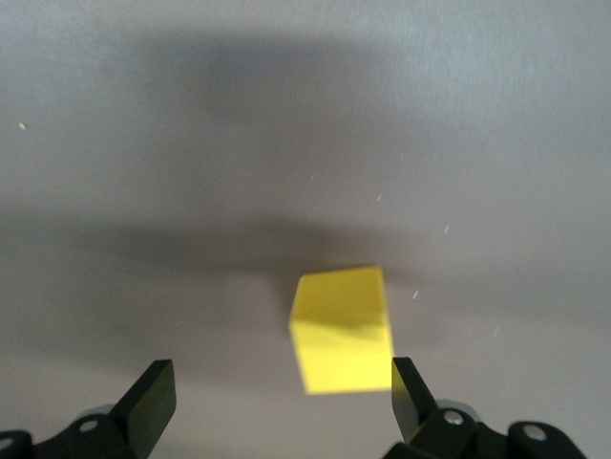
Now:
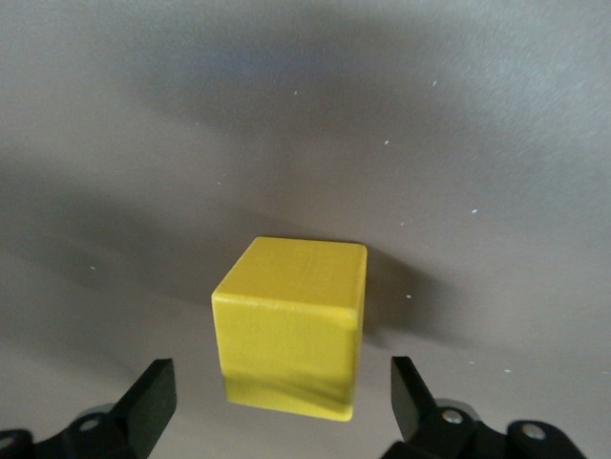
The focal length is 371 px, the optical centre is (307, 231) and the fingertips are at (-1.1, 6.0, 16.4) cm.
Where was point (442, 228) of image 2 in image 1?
[428, 244]
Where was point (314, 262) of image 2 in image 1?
[348, 285]
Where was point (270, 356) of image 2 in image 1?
[334, 355]
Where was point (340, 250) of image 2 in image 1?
[363, 272]
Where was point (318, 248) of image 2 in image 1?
[347, 274]
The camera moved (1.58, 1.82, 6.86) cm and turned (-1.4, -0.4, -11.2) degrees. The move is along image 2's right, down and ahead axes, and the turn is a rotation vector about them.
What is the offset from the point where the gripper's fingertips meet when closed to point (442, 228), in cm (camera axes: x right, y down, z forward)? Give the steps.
In image 1: (428, 244)
Lens distortion: small
With the camera's turn undone = (428, 244) rotated by (1.4, 0.4, 11.2) degrees = (427, 259)
Shift in y = 259 - 228 = 31 px
Pixels from centre = 259 - 231 = 28 px
Depth = (focal length · move down - pixels from centre · move ahead) / shift = (371 · 1.82 - 28 · 6.86) / 31 = (675.22 - 192.08) / 31 = 483.14 / 31 = 15.6 cm
Right of the camera = (x - centre x) · depth / focal length = (442 - 307) · 15.6 / 371 = 5.7 cm
Down from the camera = (y - centre y) · depth / focal length = (228 - 231) · 15.6 / 371 = -0.1 cm
From the fingertips = (right, down, depth) - fingertips = (5.7, -0.1, 15.6) - (-1.1, 6.0, 16.4) = (6.8, -6.1, -0.8) cm
Between the fingers? no
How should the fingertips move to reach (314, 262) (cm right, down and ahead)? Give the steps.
In image 1: (348, 285)
Lens distortion: small
With the camera's turn undone = (348, 285) rotated by (1.4, 0.4, 11.2) degrees = (340, 283)
Shift in x = 340 - 314 = 26 px
Pixels from centre = 340 - 307 = 33 px
Depth = (focal length · move right - pixels from centre · move ahead) / shift = (371 · 1.58 - 33 · 6.86) / 26 = (586.18 - 226.38) / 26 = 359.8 / 26 = 13.8 cm
Right of the camera = (x - centre x) · depth / focal length = (314 - 307) · 13.8 / 371 = 0.3 cm
Down from the camera = (y - centre y) · depth / focal length = (262 - 231) · 13.8 / 371 = 1.2 cm
From the fingertips = (right, down, depth) - fingertips = (0.3, 1.2, 13.8) - (-1.1, 6.0, 16.4) = (1.4, -4.8, -2.6) cm
Between the fingers? no
